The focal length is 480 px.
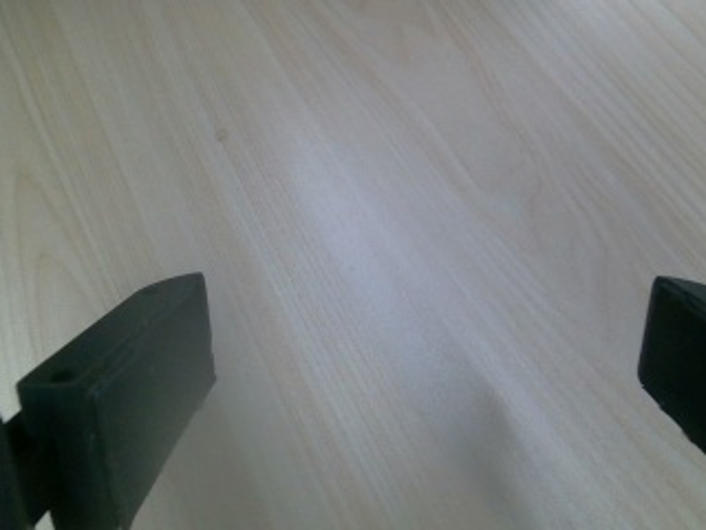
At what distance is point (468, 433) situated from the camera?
0.496ft

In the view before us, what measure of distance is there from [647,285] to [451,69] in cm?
12.1

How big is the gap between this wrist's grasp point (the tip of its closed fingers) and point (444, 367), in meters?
0.057

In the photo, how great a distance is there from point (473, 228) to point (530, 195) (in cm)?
2.8

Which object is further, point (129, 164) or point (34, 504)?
point (129, 164)

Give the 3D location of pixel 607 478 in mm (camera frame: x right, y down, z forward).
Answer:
(79, 66, 143)

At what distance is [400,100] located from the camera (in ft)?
0.670

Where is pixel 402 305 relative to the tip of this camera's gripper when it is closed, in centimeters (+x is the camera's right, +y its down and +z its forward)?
(0.2, 0.6, 5.7)

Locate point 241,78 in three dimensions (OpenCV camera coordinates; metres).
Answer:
(-0.049, -0.082, 0.213)

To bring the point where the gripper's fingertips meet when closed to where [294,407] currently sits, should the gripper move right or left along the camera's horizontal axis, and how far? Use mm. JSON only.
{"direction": "left", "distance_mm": 35}

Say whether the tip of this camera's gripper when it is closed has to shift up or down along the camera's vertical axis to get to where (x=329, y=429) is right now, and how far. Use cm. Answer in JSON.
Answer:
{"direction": "down", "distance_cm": 4.4}

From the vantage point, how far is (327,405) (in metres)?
0.157

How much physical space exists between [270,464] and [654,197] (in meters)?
0.171

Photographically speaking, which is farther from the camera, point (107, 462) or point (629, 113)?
point (629, 113)

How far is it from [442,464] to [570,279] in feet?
0.260

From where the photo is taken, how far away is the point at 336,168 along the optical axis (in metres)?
0.192

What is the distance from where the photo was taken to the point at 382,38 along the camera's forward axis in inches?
8.61

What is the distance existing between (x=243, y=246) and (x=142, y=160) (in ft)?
0.196

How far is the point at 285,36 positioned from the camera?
0.222m

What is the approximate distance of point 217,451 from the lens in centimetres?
15.4

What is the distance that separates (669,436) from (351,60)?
191 mm

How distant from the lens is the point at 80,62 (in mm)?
221

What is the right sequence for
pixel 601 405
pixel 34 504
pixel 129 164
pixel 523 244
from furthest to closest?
pixel 129 164
pixel 523 244
pixel 601 405
pixel 34 504

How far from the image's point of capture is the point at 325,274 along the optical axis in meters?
0.175

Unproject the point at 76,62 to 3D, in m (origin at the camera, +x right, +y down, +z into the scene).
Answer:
(-0.124, -0.091, 0.221)

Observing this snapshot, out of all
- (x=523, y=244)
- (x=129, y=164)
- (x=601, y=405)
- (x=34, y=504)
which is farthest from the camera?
(x=129, y=164)

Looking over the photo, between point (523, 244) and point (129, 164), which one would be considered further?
point (129, 164)
